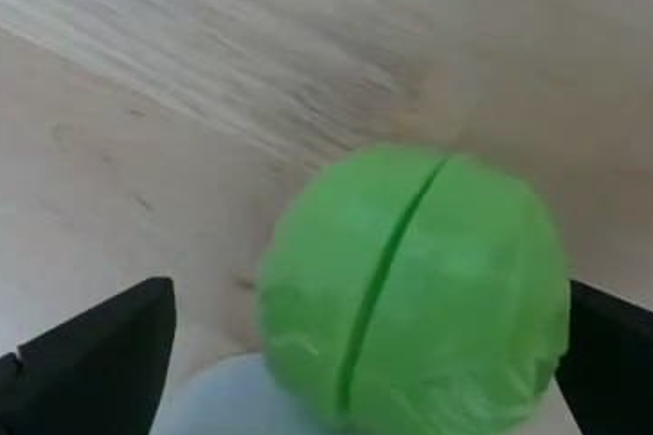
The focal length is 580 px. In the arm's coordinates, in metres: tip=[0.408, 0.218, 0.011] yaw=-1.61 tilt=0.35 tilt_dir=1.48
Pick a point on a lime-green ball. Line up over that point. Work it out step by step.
Lime-green ball: pixel (414, 297)
Going straight down, the gripper lands at: (362, 308)
Offset right in the picture ≈ 0.012 m
Offset up in the picture ≈ 0.014 m
Picture right, in the arm's axes = (cos(yaw), sin(yaw)) = (cos(-1.61), sin(-1.61)) = (-0.039, -0.999)
Picture up, in the arm's axes = (-sin(yaw), cos(yaw)) = (0.999, -0.039)
Move = offset right × picture right + offset up × picture up = 0.012 × (-0.039, -0.999) + 0.014 × (0.999, -0.039) = (0.014, -0.013) m
Goal = tip + move = (0.408, 0.218) + (0.014, -0.013) = (0.422, 0.205) m
Length of the move = √(0.014² + (-0.013)²) = 0.019 m
Lined up to begin with (within 0.02 m)? 0.019 < 0.02, so yes
